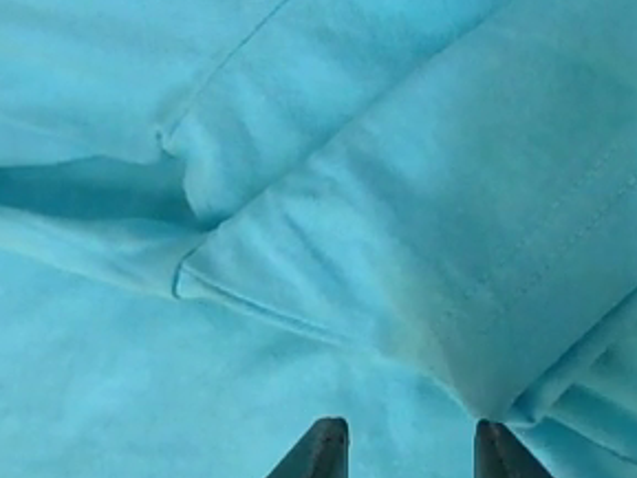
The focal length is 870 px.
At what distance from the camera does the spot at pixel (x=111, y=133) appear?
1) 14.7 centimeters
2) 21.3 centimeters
2
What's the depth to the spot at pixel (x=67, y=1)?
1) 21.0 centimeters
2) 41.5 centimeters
1
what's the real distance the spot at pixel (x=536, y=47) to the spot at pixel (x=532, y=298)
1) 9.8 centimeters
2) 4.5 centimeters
2
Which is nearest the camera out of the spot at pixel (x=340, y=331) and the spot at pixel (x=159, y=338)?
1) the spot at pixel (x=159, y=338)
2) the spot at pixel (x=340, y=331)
2
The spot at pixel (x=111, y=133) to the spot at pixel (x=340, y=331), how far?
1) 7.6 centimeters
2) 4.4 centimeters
1
